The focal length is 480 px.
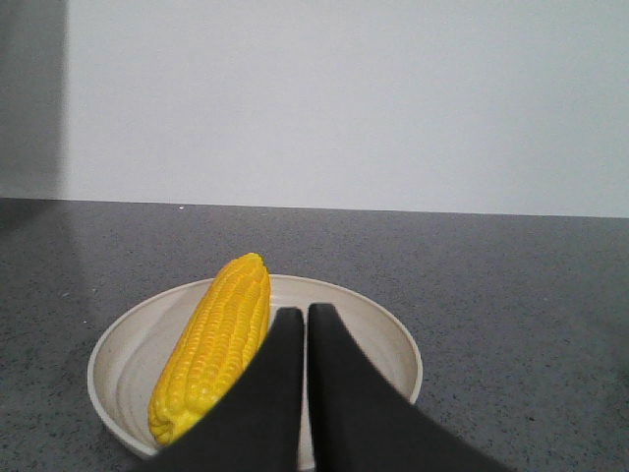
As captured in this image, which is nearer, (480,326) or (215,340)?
(215,340)

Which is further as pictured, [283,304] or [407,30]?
[407,30]

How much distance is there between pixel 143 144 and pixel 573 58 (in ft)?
1.84

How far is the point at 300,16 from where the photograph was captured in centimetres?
59.4

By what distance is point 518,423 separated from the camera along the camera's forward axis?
28.3 centimetres

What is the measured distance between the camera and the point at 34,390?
28.8 cm

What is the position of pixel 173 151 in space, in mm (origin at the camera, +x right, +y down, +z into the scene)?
(-172, -80, 642)

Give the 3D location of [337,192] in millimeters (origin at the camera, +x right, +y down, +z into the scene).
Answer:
(47, -28, 662)

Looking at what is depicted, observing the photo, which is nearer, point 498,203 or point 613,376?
point 613,376

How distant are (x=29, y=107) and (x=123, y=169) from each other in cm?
13.5

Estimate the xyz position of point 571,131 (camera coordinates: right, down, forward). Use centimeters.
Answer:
(35.5, -10.7, 64.4)

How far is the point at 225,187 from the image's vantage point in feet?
2.16

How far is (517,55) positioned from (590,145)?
0.16m

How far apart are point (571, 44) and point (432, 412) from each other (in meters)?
0.53

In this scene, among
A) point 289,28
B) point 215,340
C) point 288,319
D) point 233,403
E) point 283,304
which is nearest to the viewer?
point 233,403

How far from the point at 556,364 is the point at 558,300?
109 mm

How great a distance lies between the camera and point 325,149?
2.110 ft

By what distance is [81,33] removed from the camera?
59.8 cm

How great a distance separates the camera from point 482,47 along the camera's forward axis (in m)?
0.61

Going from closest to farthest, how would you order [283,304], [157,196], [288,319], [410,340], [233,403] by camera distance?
[233,403]
[288,319]
[410,340]
[283,304]
[157,196]

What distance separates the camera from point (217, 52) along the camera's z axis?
0.61 meters

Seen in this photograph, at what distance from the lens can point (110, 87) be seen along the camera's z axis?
24.30 inches

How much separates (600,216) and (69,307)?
67.3 centimetres
